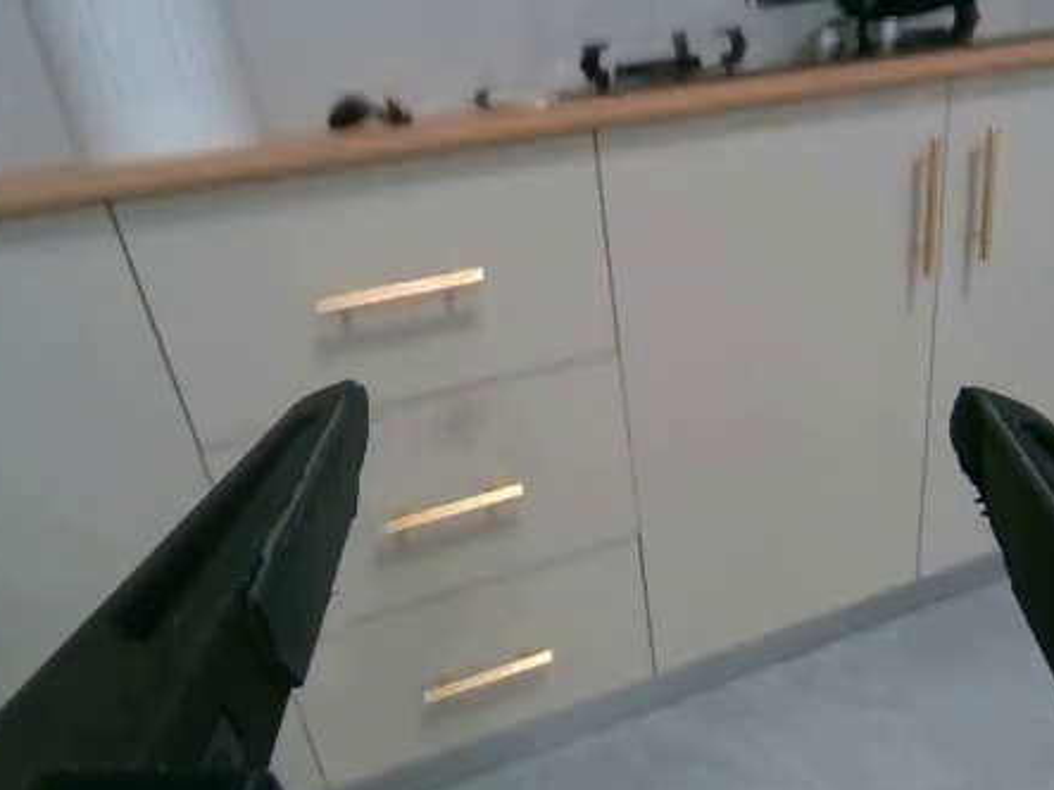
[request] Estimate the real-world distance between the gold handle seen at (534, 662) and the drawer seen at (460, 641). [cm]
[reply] It comes to 10 centimetres.
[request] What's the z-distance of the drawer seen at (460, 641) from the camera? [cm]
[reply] Approximately 90 centimetres.
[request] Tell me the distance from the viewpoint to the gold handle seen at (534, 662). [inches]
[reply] About 37 inches from the camera.
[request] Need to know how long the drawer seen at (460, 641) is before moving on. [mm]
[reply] Approximately 410 millimetres.
